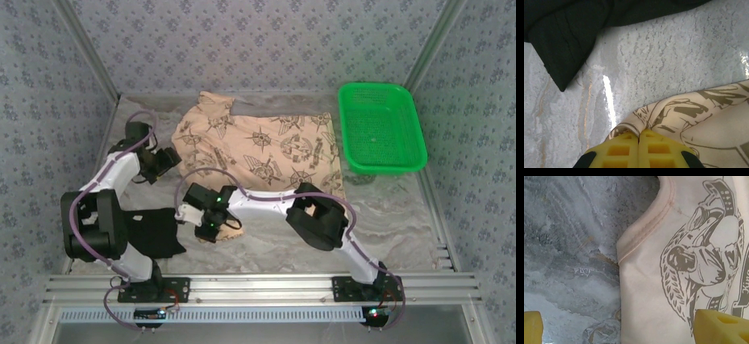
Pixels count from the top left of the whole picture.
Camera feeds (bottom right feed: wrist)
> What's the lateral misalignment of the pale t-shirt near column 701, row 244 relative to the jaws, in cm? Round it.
From here, 7 cm right.
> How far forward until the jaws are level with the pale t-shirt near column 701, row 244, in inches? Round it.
About 3 in along the axis.
